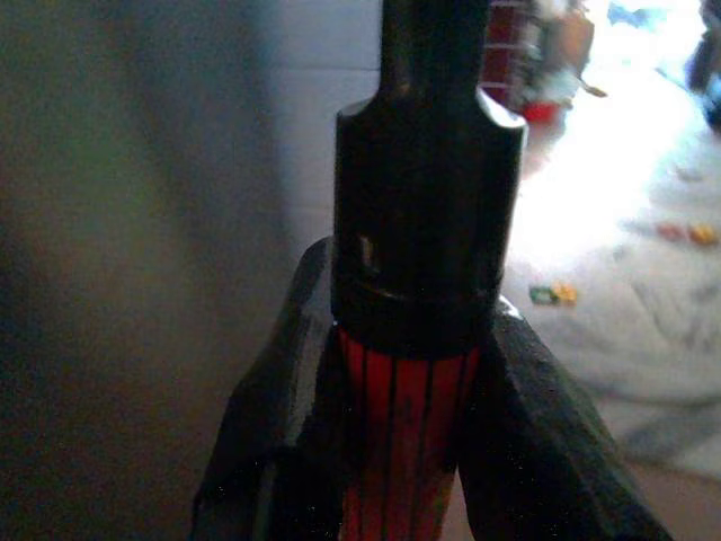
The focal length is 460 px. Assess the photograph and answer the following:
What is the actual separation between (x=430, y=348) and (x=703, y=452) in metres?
1.112

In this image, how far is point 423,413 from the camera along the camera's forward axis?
6.6 centimetres

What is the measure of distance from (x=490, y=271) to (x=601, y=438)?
2.4cm

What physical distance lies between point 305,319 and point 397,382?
1.6 centimetres

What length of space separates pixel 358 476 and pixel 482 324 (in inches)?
1.36

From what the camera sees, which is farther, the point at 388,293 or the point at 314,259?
the point at 314,259

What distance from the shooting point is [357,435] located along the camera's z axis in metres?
0.072

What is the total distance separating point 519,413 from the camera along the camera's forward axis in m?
0.058

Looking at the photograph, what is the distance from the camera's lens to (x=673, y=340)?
1145mm

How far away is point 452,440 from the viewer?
0.071 m

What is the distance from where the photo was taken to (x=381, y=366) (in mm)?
63

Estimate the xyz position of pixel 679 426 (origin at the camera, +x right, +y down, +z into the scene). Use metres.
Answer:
(0.648, 0.330, 0.934)

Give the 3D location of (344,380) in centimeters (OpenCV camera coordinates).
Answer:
(-0.3, 1.7, 6.7)

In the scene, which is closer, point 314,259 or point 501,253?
point 501,253

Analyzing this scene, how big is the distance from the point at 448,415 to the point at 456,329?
15mm

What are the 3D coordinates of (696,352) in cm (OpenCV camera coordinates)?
(81.3, 21.2, 111.3)

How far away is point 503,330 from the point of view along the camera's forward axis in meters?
0.069

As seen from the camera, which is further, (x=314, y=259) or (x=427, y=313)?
(x=314, y=259)

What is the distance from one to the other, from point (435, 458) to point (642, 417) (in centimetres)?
109.0

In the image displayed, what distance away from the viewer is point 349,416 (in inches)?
2.77

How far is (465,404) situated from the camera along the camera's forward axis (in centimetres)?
6.9
